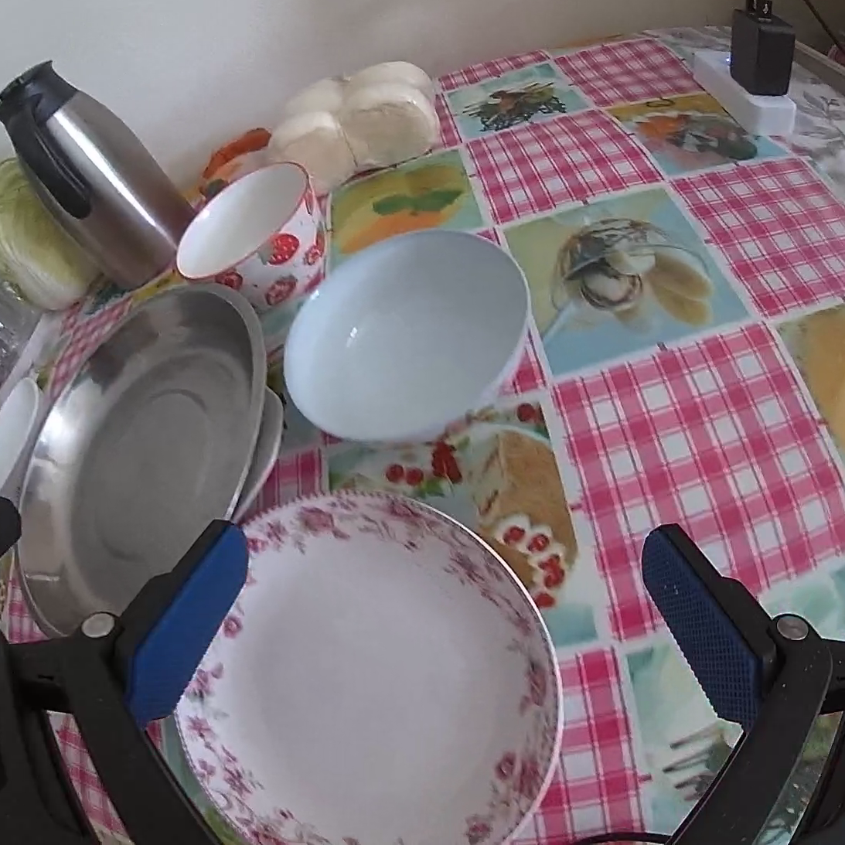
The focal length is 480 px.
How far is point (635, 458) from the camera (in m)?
0.195
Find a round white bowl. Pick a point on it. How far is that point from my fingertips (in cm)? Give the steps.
Where the fingertips would meet: pixel (444, 515), depth ≈ 12.9 cm
Round white bowl: pixel (413, 337), depth ≈ 23.2 cm
Ahead = object depth - fingertip depth = 23.2 - 12.9 = 10.3 cm
Right of the fingertips ≈ -1.5 cm
Down from the fingertips ≈ -5.9 cm
Distance = √(ahead² + right² + down²) = √(10.3² + (-1.5)² + (-5.9)²) = 12.0 cm
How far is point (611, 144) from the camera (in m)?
0.305
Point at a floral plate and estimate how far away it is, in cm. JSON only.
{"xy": [374, 693], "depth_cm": 16.9}
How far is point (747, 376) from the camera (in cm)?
19.4
